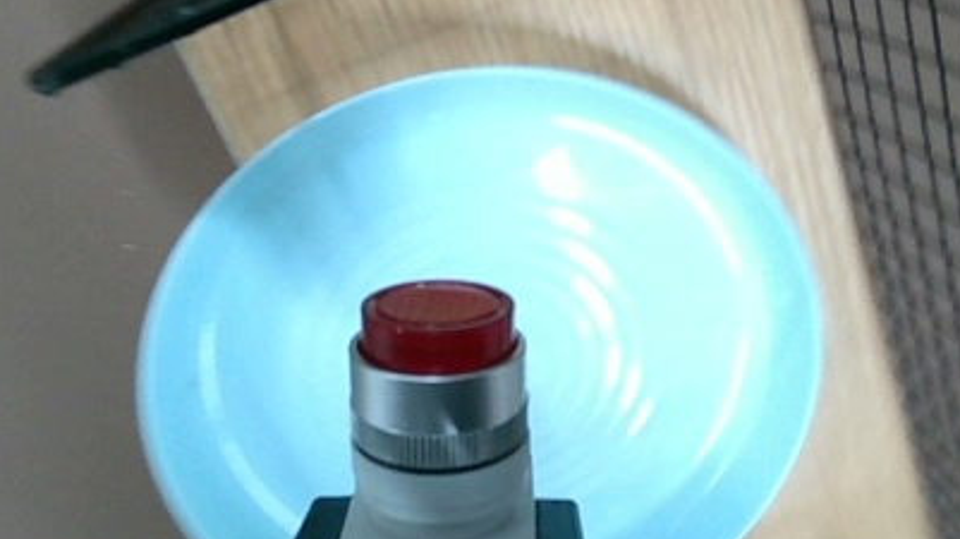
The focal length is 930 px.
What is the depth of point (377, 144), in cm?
23.3
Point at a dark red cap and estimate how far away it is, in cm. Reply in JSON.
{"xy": [422, 326], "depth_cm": 13.2}
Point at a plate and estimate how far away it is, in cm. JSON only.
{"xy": [570, 190], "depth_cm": 24.8}
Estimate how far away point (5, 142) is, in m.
0.388
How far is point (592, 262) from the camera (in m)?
0.258
